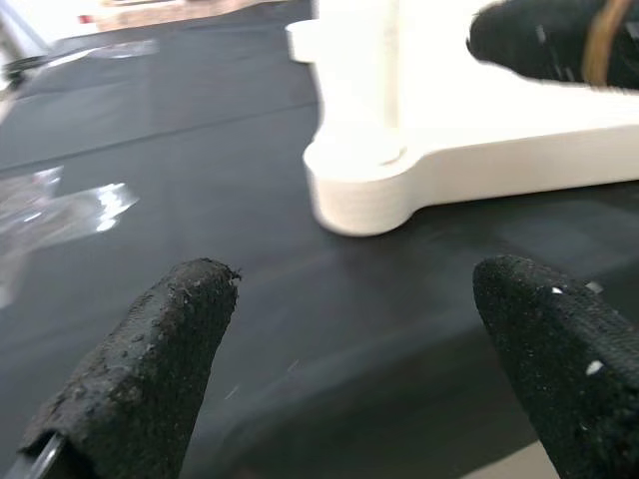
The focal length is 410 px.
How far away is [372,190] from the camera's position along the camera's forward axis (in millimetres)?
182

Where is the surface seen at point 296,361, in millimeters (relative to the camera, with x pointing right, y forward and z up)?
(-9, 146, -44)

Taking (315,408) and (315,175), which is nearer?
(315,408)

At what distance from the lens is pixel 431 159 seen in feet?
0.63

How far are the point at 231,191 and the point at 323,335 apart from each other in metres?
0.12

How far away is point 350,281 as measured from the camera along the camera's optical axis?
0.568 ft

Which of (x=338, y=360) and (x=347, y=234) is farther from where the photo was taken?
(x=347, y=234)

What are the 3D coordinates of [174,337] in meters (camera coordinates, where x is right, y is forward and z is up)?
(-0.025, 0.069, -0.017)

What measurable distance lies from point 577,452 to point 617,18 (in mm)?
101

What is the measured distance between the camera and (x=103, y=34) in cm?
66.0

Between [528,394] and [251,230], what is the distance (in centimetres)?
15.3

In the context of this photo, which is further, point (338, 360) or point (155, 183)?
point (155, 183)

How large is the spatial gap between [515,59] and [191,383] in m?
0.14

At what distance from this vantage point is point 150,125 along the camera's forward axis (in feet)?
1.09

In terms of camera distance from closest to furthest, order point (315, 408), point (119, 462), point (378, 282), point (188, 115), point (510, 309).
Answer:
point (119, 462) < point (510, 309) < point (315, 408) < point (378, 282) < point (188, 115)

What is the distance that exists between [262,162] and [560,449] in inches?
9.03

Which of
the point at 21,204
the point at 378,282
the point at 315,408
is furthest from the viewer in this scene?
the point at 21,204

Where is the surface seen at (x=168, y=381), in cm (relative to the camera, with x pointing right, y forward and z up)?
(-2.5, 6.7, -2.3)

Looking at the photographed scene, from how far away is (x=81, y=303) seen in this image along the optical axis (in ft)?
0.57

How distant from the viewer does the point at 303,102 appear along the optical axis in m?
0.35

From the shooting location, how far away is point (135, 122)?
34.0 centimetres

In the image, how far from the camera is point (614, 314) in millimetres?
66

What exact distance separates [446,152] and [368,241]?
5.6cm
